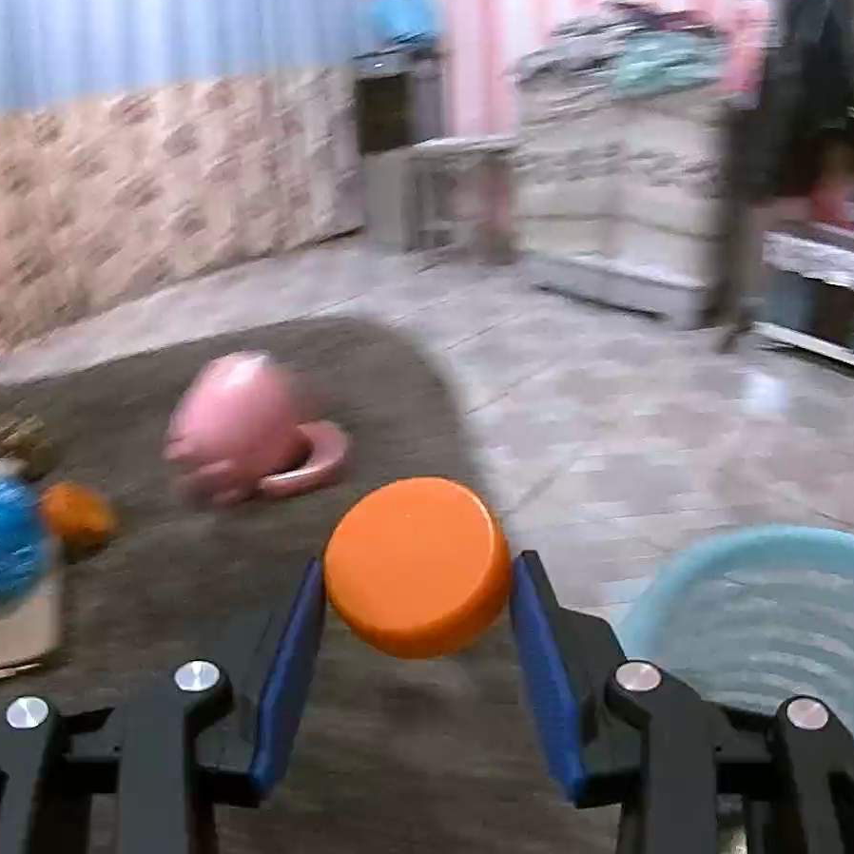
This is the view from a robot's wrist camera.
[INFO] the round orange lid physical width: 0.04 m
[INFO] the light blue basket distance from lens: 0.32 m
[INFO] camera-to-round orange lid distance: 0.12 m
